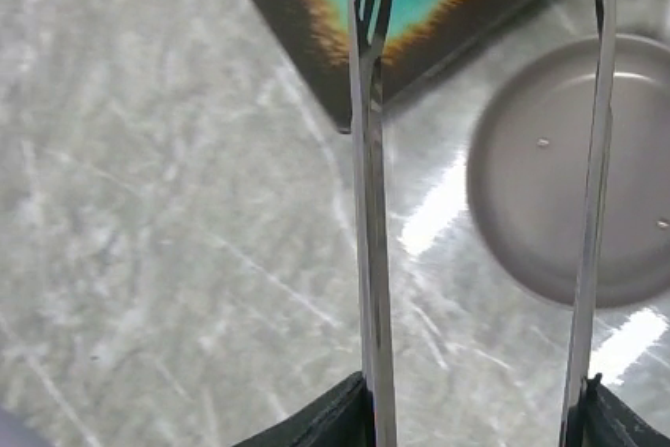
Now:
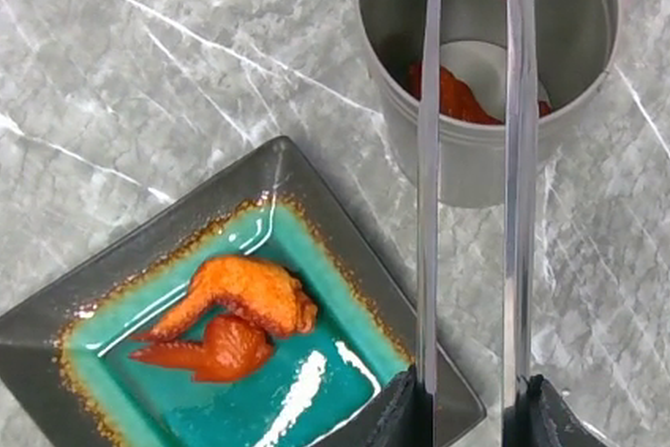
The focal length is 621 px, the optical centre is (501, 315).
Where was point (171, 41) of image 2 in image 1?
out of view
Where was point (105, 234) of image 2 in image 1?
out of view
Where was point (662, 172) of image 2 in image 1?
out of view
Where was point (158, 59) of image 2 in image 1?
out of view
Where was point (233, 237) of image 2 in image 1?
out of view
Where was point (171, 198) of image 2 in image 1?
out of view
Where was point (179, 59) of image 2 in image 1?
out of view
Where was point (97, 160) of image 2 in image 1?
out of view
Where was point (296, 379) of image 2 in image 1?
out of view
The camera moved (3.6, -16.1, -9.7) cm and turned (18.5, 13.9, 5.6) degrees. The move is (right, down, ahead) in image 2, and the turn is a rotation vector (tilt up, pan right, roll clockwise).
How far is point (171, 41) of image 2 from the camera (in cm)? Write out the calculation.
In image 1: out of view, so can't triangulate
Depth by eye ≈ 37.5 cm
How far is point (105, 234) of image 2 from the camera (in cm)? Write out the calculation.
In image 1: out of view, so can't triangulate
Depth by eye ≈ 36.9 cm
